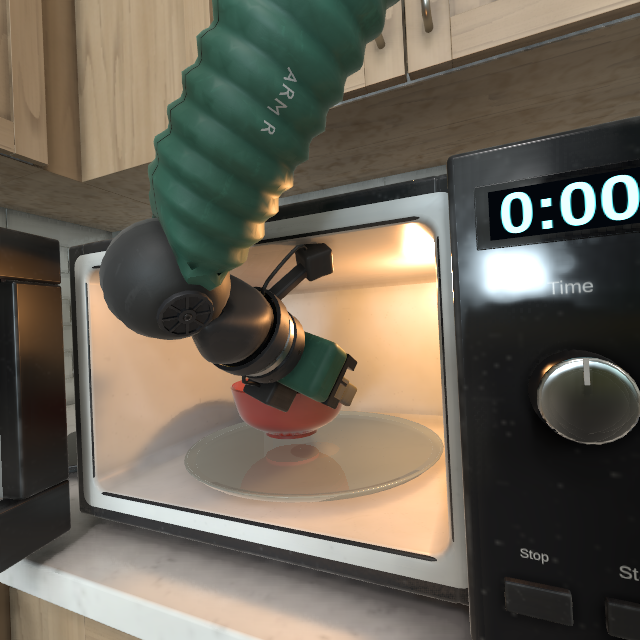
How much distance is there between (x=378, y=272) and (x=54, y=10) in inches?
35.21

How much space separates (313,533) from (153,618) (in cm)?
12.8

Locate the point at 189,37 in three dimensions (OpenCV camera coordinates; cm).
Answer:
(-22.8, -49.3, 65.1)

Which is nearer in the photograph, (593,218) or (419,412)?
(593,218)

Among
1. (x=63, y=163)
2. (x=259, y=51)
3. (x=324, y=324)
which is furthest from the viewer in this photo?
(x=63, y=163)

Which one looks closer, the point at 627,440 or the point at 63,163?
the point at 627,440

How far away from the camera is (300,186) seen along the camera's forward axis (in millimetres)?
884

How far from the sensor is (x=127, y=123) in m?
0.75

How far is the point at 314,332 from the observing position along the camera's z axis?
2.079 ft

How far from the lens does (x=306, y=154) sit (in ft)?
0.62

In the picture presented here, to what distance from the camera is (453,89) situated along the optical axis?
53.6cm

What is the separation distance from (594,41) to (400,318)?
16.34 inches

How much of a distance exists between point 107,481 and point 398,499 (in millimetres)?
292

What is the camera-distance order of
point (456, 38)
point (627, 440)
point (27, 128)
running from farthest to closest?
point (27, 128), point (456, 38), point (627, 440)

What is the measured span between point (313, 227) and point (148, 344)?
0.28m

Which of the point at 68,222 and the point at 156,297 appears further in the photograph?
the point at 68,222

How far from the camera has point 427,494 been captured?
330 millimetres

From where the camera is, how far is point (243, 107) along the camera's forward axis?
0.16 meters

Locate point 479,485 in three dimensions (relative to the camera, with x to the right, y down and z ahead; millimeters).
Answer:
(87, 90, 203)

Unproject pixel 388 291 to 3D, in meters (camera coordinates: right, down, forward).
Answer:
(0.107, -0.045, 0.582)

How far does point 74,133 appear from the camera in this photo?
0.80 metres

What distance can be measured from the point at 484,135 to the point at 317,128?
2.062ft

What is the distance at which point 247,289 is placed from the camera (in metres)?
0.27
